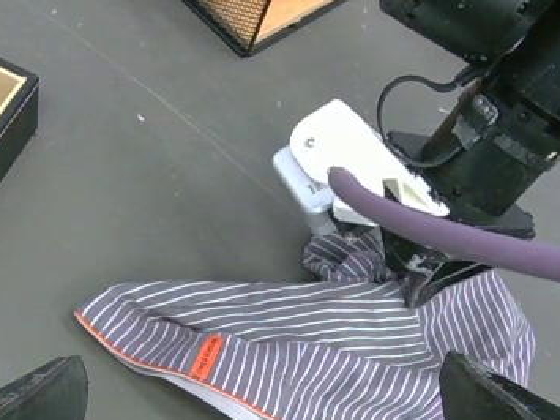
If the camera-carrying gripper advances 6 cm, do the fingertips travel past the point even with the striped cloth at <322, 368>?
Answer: no
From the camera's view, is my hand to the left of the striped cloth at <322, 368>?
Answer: yes
